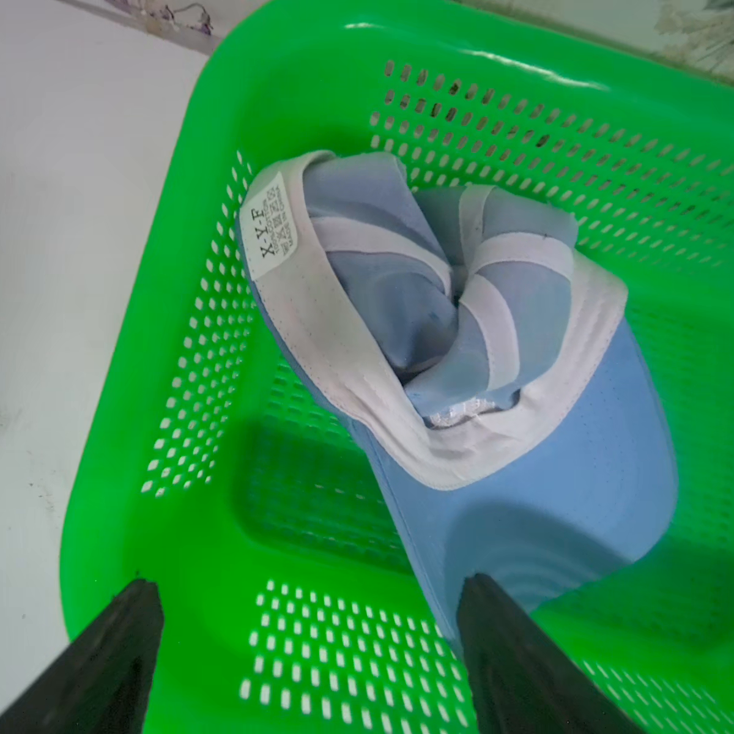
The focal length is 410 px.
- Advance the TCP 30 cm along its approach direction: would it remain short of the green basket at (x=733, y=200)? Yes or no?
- no
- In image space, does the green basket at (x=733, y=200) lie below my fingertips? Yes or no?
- No.
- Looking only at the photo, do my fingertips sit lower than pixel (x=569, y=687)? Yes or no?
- No.
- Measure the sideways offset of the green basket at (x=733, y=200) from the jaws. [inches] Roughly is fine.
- For the green basket at (x=733, y=200): 8 in to the right.
